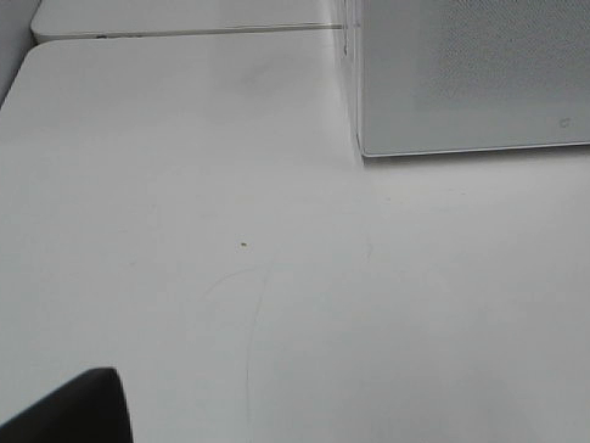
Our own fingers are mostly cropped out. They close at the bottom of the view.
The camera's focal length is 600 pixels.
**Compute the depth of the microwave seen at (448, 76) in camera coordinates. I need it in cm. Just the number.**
47.3

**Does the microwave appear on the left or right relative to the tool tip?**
right

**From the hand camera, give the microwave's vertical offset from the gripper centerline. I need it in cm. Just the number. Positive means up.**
+4.4

